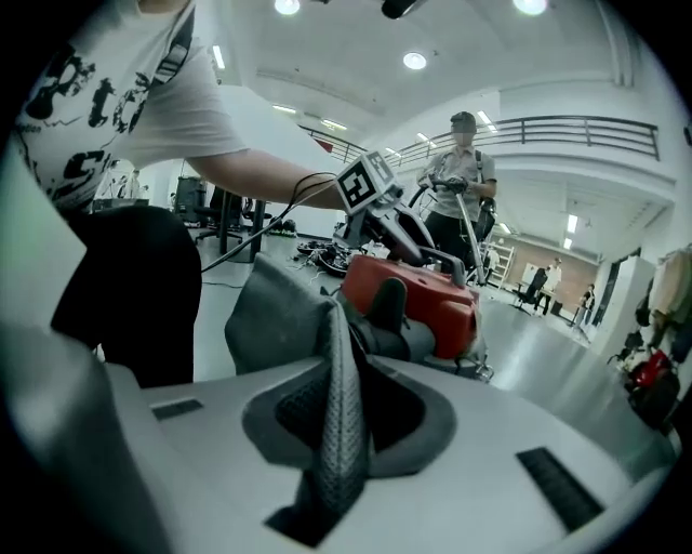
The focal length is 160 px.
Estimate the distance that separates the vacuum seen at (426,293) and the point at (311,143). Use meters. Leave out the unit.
4.8

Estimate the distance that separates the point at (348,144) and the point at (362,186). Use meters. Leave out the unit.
7.2

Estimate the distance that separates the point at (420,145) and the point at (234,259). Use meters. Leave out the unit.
6.0

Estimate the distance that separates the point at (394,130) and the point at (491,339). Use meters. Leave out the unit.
8.5

